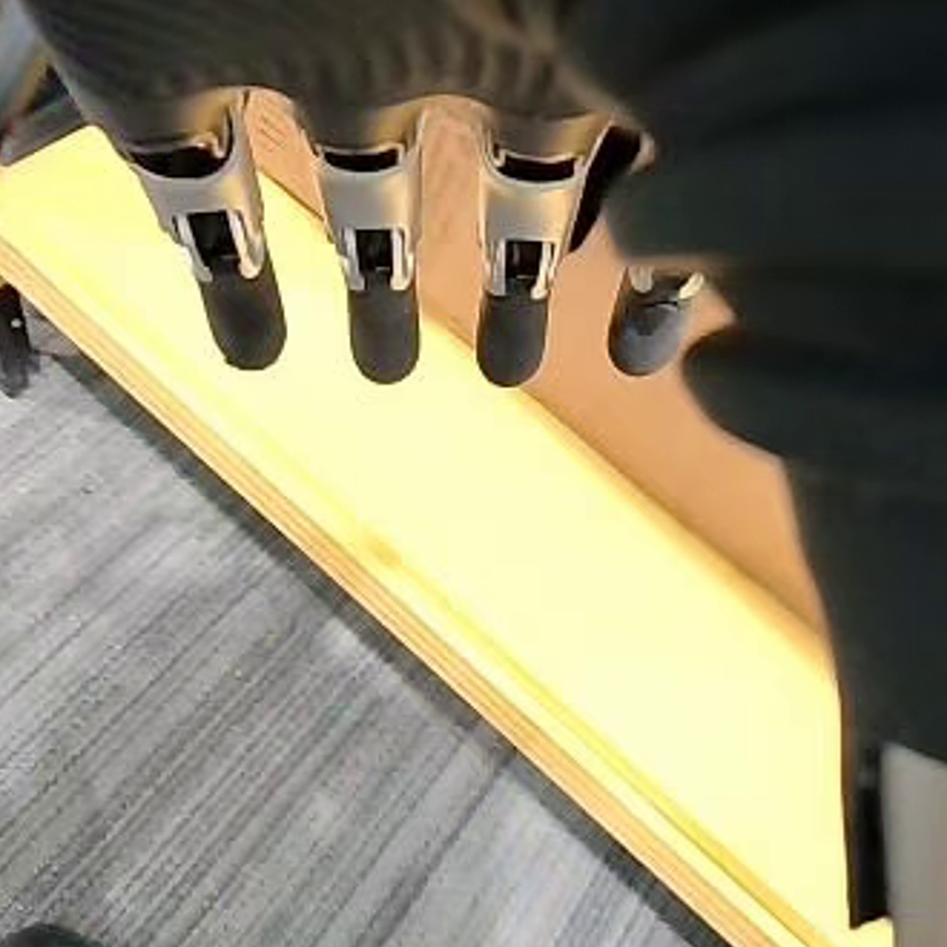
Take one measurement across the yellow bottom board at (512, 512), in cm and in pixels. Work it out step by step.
Actual size ≈ 15.4 cm
Endpoints: (402, 639), (575, 440)
Size in the image = √((575 − 402)² + (639 − 440)²) = 264 px
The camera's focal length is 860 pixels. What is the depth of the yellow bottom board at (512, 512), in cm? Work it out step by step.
Depth = focal length × actual size / size in the image = 860 × 15.4 / 264 = 50.2 cm
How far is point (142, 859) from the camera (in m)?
0.545
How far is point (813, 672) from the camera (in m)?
0.497
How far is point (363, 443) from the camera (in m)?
0.473
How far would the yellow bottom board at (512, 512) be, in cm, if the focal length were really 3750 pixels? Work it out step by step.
Depth = focal length × actual size / size in the image = 3750 × 15.4 / 264 = 218.8 cm
